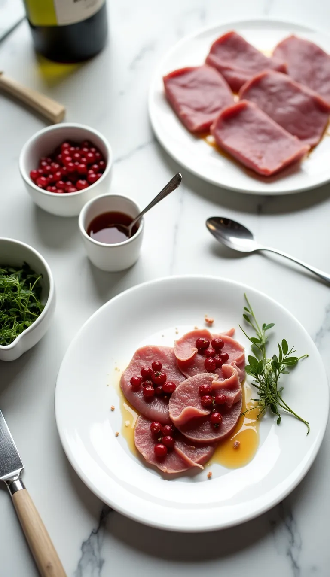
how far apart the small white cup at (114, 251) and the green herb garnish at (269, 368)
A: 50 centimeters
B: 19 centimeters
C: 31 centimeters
B
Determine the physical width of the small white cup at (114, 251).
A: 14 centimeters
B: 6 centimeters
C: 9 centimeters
B
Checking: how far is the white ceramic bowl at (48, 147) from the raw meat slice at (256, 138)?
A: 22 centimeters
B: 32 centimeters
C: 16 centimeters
A
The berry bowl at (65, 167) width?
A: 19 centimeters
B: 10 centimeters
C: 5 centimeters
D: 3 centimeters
B
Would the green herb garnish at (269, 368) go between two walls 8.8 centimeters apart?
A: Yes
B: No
A
